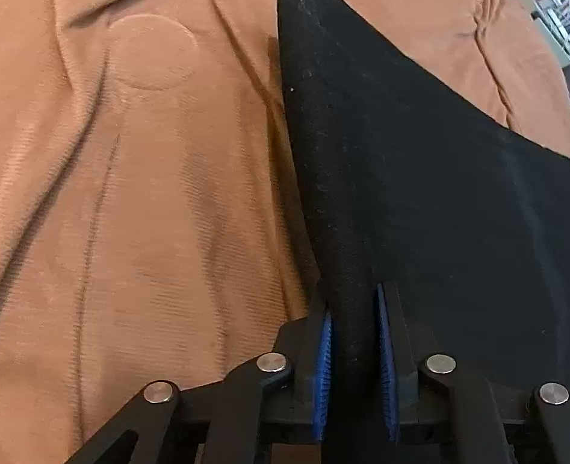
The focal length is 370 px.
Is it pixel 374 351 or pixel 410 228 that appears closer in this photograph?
pixel 374 351

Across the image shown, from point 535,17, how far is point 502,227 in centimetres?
139.3

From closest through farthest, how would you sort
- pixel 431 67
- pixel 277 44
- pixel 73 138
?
pixel 73 138, pixel 277 44, pixel 431 67

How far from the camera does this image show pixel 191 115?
0.17 m

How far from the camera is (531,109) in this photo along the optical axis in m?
0.42

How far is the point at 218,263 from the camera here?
0.507 ft

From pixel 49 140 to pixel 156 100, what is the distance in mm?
54

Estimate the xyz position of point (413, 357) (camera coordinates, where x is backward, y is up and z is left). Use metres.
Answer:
(-0.079, -0.030, -0.029)

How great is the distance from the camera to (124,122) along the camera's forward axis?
147 mm

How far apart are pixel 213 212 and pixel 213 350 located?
58mm

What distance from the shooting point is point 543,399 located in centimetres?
5.6

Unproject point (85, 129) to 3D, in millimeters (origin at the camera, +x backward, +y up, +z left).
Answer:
(-137, 40, 86)

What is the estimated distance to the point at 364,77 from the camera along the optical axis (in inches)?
7.97

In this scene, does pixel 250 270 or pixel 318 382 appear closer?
pixel 318 382

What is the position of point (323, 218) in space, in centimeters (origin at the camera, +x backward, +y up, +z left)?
(-12.7, 0.5, -1.3)

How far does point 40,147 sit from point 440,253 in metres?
0.20

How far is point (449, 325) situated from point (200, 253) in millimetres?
128

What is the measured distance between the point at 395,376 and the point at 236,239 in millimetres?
102

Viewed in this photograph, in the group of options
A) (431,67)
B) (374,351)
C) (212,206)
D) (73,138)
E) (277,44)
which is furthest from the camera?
(431,67)

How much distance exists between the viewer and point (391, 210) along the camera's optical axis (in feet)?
0.58

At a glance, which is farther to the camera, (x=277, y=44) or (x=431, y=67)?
(x=431, y=67)

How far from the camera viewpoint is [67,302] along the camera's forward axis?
0.387 feet

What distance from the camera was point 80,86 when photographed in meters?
0.14
